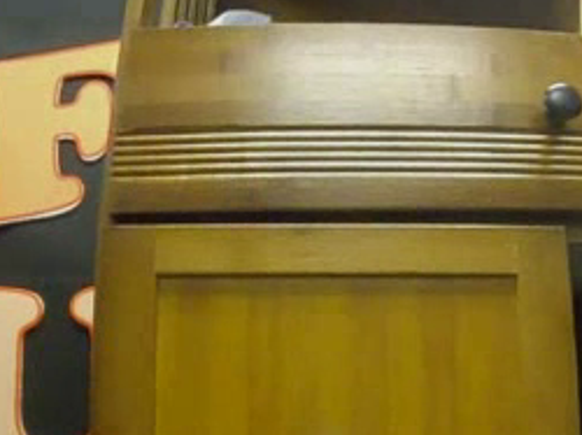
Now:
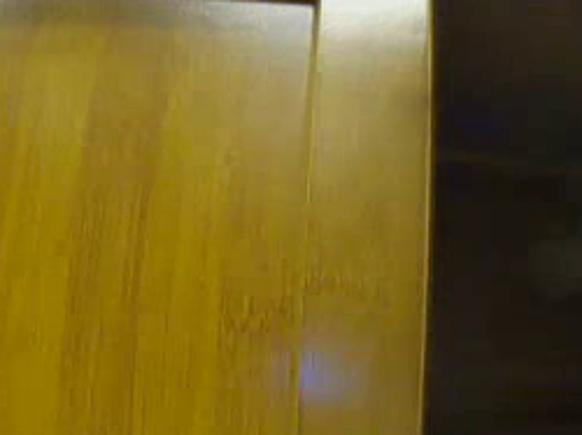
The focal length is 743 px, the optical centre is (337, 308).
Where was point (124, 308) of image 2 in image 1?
[451, 429]
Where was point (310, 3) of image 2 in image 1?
[512, 280]
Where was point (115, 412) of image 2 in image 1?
out of view
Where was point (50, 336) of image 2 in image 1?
out of view
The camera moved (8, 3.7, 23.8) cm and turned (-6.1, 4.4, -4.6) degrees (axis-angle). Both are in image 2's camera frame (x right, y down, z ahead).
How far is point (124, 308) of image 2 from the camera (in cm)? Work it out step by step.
Match in image 1: (451, 429)
Lens distortion: too large to triangulate
Depth: about 18.0 cm
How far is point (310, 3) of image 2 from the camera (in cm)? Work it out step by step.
Match in image 1: (512, 280)
Lens distortion: too large to triangulate
Depth: about 19.2 cm
